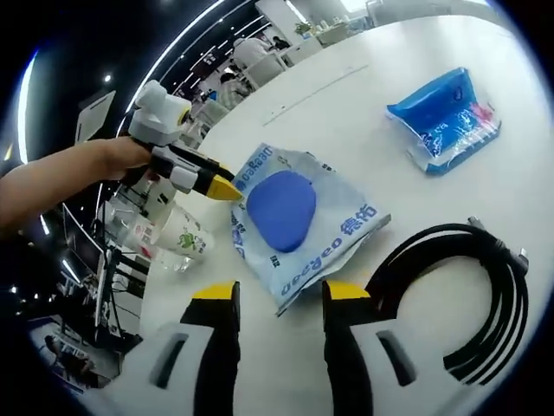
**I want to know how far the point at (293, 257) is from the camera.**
about 5.7 inches

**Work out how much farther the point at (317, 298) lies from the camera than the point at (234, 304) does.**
about 1.5 inches

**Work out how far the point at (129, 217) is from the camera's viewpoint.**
about 8.2 inches

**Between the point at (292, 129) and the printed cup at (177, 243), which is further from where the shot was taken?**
the point at (292, 129)

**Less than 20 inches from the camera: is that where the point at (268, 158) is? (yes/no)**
yes

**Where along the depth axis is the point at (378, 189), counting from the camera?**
about 5.4 inches

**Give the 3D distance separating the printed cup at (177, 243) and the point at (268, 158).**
about 6.7 inches

